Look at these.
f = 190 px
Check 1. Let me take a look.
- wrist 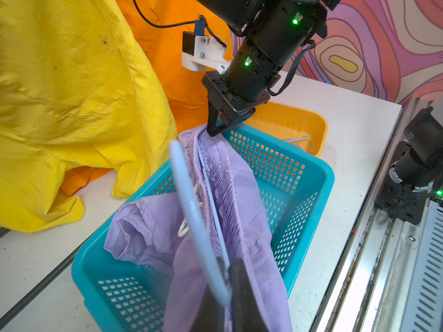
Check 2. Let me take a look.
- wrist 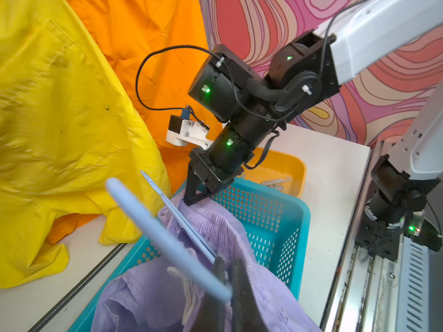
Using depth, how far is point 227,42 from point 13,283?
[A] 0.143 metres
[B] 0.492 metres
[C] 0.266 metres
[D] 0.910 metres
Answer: [D] 0.910 metres
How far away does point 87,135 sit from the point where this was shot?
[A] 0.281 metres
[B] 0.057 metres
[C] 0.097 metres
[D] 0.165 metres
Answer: [A] 0.281 metres
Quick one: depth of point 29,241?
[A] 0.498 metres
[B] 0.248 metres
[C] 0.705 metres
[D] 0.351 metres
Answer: [D] 0.351 metres
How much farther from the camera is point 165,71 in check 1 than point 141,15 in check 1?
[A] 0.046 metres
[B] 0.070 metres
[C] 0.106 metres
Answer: [C] 0.106 metres
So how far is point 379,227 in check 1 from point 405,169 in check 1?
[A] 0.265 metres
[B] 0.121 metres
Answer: [B] 0.121 metres
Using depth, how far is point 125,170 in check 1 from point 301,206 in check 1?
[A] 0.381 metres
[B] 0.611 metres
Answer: [A] 0.381 metres
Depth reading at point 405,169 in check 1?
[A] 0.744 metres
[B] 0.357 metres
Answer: [B] 0.357 metres
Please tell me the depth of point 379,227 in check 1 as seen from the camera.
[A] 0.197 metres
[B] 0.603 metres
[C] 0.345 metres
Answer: [C] 0.345 metres
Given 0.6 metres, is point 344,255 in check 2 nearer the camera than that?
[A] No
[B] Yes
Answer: [B] Yes
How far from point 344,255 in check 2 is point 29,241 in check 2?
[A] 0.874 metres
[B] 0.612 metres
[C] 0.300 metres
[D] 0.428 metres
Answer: [B] 0.612 metres
